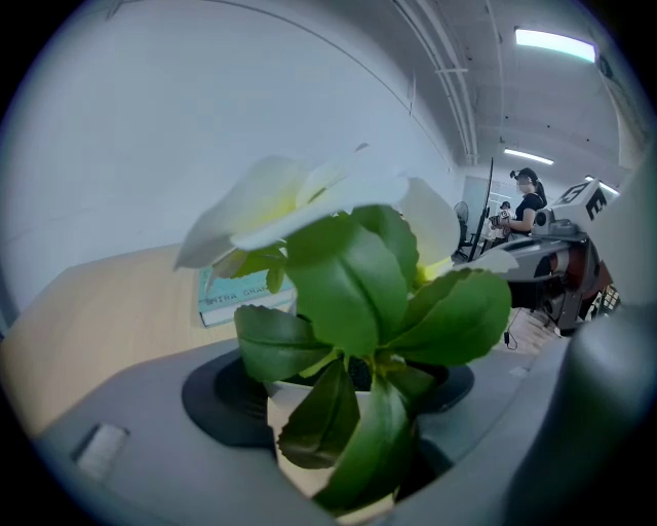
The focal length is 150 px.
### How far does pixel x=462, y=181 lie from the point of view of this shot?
Looking through the camera, pixel x=462, y=181 is about 340.2 cm away.

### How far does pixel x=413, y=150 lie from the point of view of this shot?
Looking through the camera, pixel x=413, y=150 is about 144.8 cm away.

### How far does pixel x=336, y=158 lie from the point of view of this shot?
Looking through the camera, pixel x=336, y=158 is about 87.0 cm away.

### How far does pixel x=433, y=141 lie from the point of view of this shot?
Looking through the camera, pixel x=433, y=141 is about 173.2 cm away.

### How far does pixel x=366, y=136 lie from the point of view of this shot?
Looking through the camera, pixel x=366, y=136 is about 98.1 cm away.

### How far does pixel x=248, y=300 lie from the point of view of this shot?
Looking through the camera, pixel x=248, y=300 is about 23.5 cm away.

